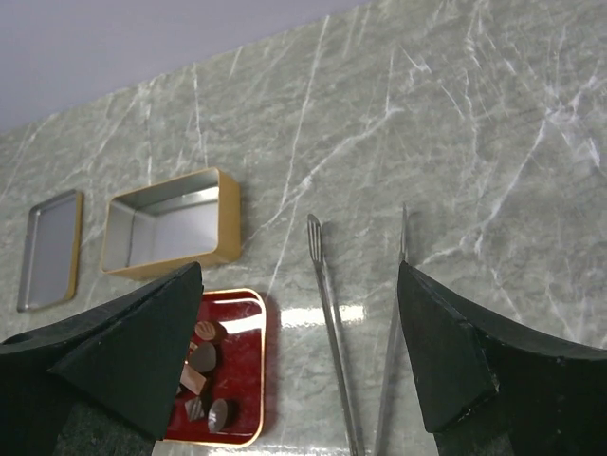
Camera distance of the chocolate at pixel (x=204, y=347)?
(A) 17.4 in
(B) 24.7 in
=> A
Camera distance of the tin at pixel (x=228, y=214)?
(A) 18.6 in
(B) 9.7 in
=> A
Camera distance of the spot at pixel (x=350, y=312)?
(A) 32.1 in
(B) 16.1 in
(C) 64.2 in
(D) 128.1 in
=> B
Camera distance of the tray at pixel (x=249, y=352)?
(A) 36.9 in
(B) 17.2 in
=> B
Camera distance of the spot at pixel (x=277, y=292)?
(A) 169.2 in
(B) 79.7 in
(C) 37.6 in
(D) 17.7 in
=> D
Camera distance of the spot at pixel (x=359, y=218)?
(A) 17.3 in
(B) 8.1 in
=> A
